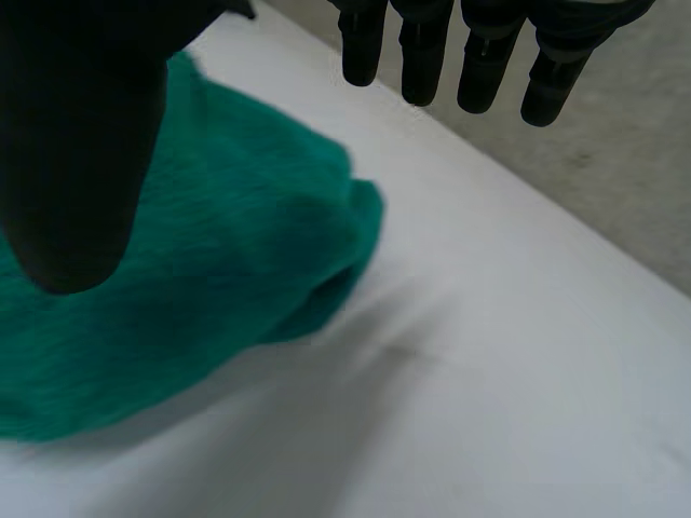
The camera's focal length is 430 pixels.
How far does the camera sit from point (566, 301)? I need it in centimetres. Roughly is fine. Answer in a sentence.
From the lens, point (566, 301) is about 41 cm away.
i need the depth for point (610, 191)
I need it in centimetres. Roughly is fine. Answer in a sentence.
Seen from the camera, point (610, 191) lies at a depth of 61 cm.
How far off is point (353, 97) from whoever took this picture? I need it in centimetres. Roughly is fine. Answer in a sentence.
In camera coordinates, point (353, 97) has a depth of 63 cm.
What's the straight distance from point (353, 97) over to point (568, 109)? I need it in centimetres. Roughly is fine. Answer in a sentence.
From point (353, 97) to point (568, 109) it is 31 cm.
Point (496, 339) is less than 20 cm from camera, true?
no
